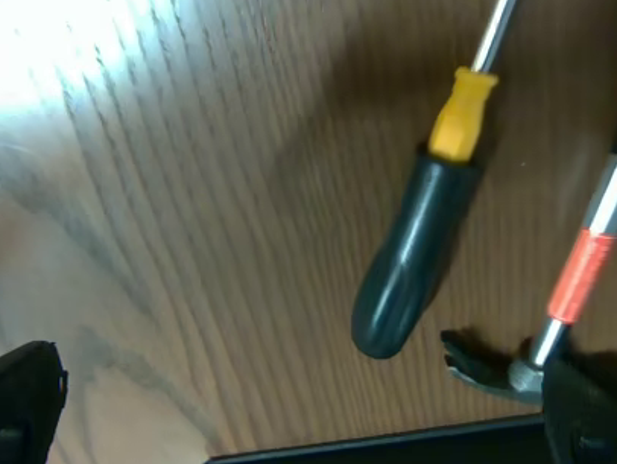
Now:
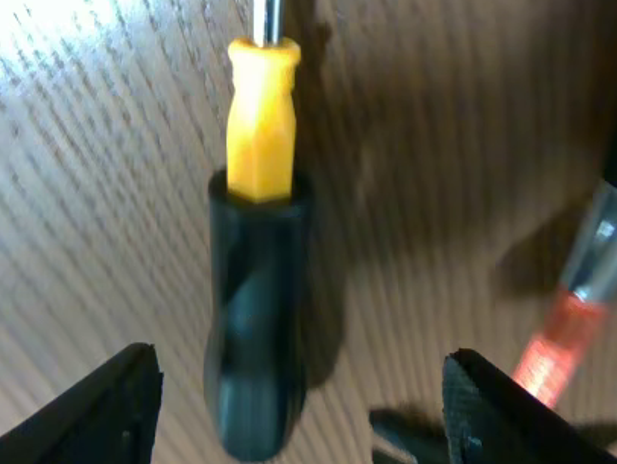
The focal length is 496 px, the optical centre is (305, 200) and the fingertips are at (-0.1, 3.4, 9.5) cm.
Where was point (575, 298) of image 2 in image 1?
[592, 234]
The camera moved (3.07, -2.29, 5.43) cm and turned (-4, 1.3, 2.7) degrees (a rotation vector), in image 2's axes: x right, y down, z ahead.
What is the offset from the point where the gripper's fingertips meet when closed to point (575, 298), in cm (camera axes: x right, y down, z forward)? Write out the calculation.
Match in image 1: (592, 234)
Lens distortion: small
With the camera's turn undone = (592, 234) rotated by (4, -1.3, -2.7) degrees = (577, 186)
Shift in y = 186 − 298 = -112 px
Pixels from centre = 186 − 200 = -14 px
Depth = (focal length × move down − pixels from centre × move ahead) / shift = (496 × (-2.29) − (-14) × 5.43) / (-112) = (-1135.84 − (-76.02)) / (-112) = -1059.82 / (-112) = 9.5 cm
Right of the camera = (x − centre x) × depth / focal length = (575 − 305) × 9.5 / 496 = 5.2 cm
Down from the camera = (y − centre y) × depth / focal length = (298 − 200) × 9.5 / 496 = 1.9 cm
From the fingertips = (right, down, depth) − fingertips = (5.2, 1.9, 9.5) − (-0.1, 3.4, 9.5) = (5.3, -1.5, 0.0) cm
If I closed now, would that point be between the fingertips? no
